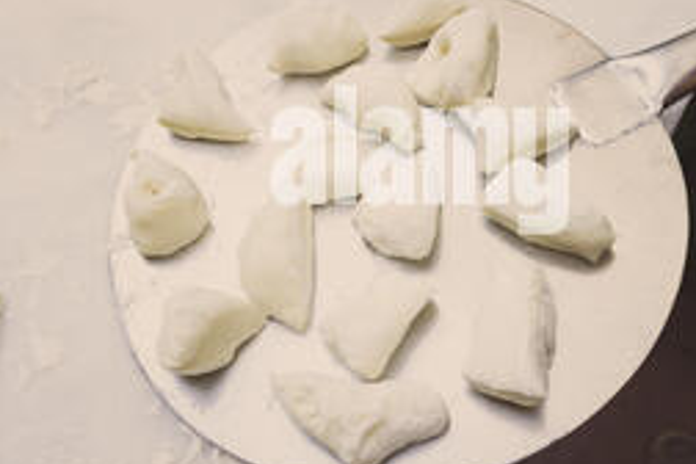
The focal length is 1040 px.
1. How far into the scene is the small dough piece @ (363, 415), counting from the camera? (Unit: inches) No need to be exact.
It's 21 in away.
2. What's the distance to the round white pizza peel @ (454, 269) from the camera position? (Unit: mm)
Roughly 604 mm.
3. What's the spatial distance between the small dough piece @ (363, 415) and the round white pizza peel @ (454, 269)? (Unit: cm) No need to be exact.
Roughly 11 cm in a straight line.
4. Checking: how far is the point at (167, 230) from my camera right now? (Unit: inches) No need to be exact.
Looks like 23 in.
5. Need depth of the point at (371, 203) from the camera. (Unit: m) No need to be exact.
Around 0.61 m.
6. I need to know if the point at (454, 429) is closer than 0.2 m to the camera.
No.
